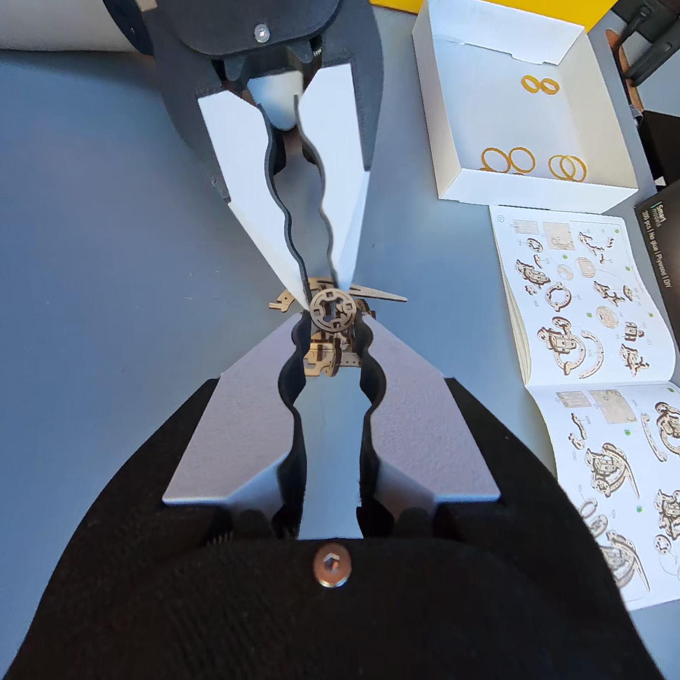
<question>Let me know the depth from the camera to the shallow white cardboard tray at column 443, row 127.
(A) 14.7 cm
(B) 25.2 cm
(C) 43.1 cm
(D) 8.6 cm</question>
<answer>(B)</answer>
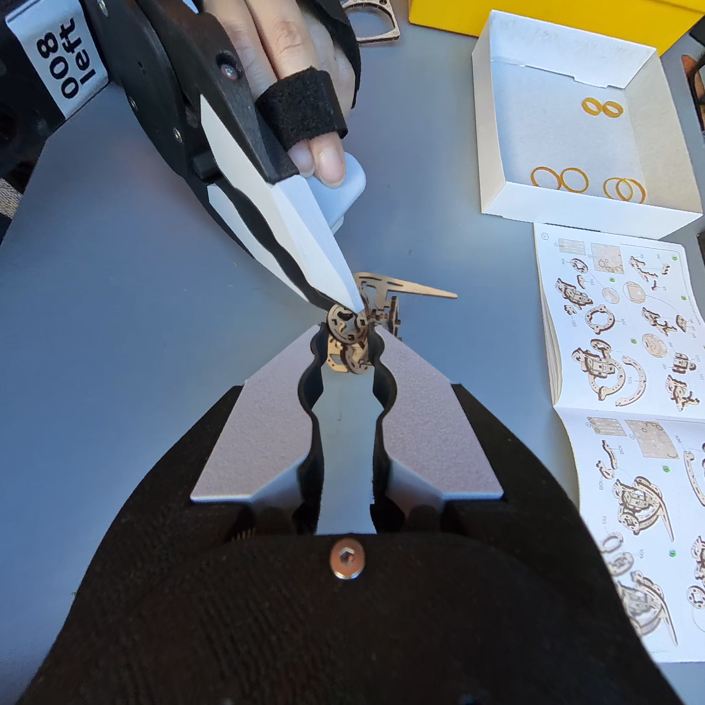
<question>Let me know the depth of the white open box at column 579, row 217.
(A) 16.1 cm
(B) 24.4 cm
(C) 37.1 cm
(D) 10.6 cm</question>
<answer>(B)</answer>
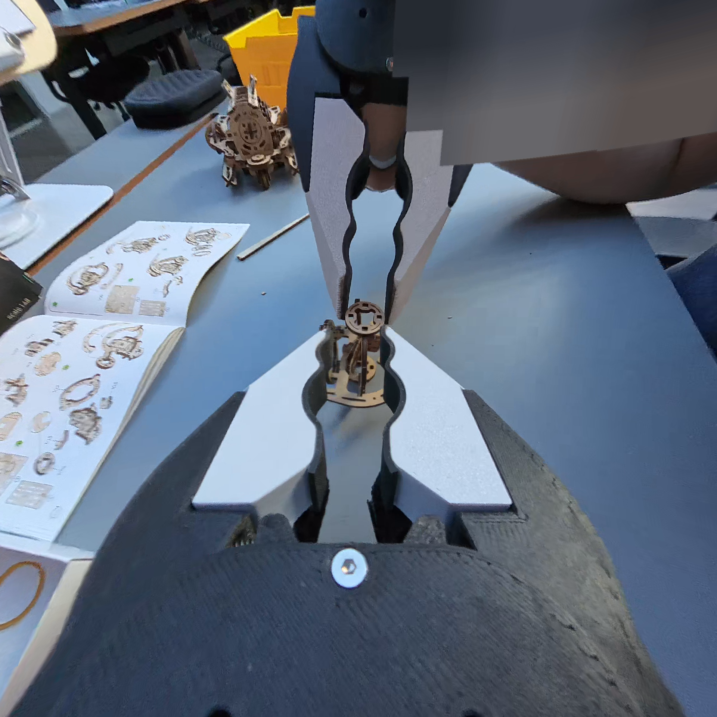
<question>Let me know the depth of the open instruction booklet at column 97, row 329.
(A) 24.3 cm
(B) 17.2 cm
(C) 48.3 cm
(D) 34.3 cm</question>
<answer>(A)</answer>
